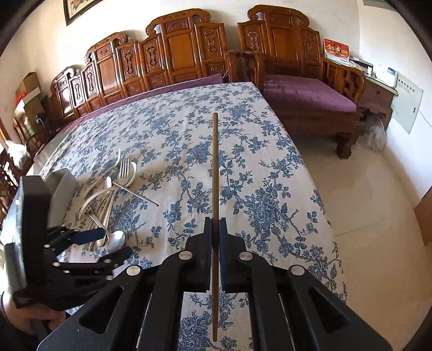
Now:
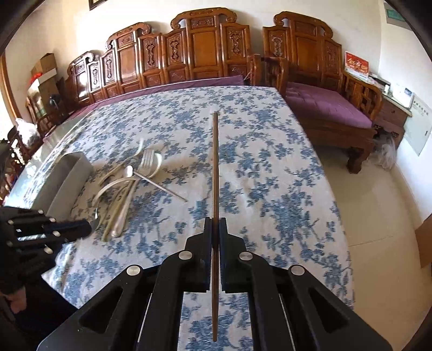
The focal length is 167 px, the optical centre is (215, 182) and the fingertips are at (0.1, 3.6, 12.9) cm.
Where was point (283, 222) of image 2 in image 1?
[258, 217]
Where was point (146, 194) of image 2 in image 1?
[125, 202]
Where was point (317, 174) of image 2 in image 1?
[294, 164]
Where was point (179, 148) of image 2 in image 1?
[155, 154]
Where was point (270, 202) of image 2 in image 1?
[244, 198]
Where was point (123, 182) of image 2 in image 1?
[104, 193]
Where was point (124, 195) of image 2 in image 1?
[106, 205]
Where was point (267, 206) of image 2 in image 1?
[241, 202]
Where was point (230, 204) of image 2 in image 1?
[202, 204]
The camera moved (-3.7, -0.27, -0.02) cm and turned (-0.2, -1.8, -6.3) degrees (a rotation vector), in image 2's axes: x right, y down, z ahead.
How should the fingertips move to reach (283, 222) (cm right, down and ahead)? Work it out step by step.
Match in image 1: (258, 217)
Lens distortion: too large to triangulate
Estimated depth ≈ 22.3 cm
Right of the camera ≈ 9.9 cm
Down from the camera ≈ 5.9 cm
From the fingertips = (right, down, depth) − fingertips = (9.9, 5.9, 22.3) − (0.1, 3.6, 12.9) = (9.8, 2.3, 9.4) cm
If I closed now, would that point be between the fingertips? no
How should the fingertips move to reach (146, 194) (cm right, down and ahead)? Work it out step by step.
Match in image 1: (125, 202)
Lens distortion: too large to triangulate
Estimated depth ≈ 27.8 cm
Right of the camera ≈ -12.2 cm
Down from the camera ≈ 2.1 cm
From the fingertips = (right, down, depth) − fingertips = (-12.2, 2.1, 27.8) − (0.1, 3.6, 12.9) = (-12.3, -1.5, 14.9) cm
If I closed now, would that point be between the fingertips? no
